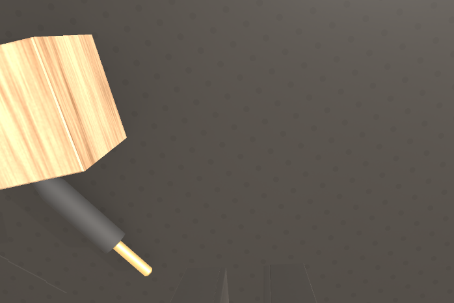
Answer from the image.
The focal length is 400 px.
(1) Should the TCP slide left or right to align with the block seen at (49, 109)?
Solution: left
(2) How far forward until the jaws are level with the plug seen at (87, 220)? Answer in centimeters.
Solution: 4.3 centimeters
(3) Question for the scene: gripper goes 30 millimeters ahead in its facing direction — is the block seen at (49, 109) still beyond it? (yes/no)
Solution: no
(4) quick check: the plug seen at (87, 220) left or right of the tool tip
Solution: left
